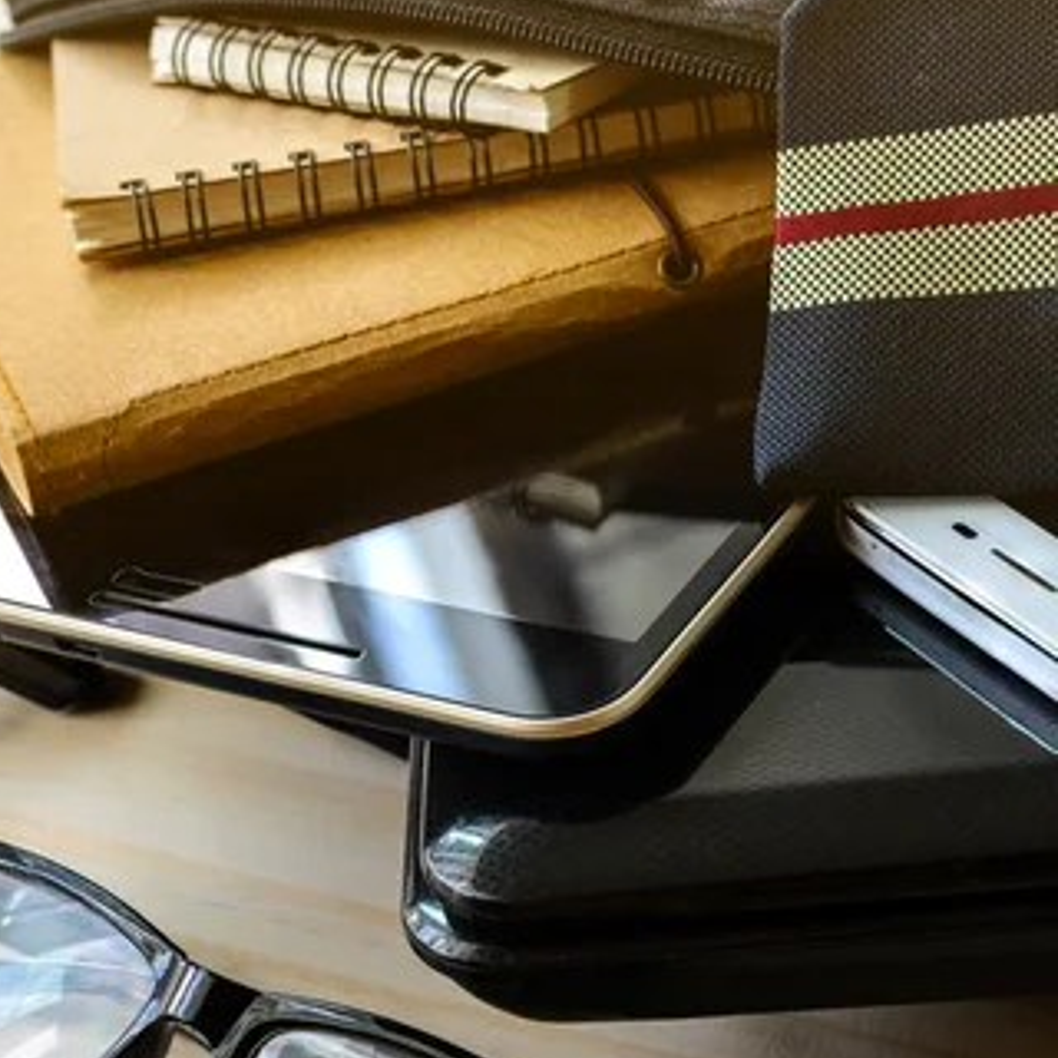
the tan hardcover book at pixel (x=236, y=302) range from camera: 513 mm
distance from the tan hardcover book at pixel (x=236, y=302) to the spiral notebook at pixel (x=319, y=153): 32 mm
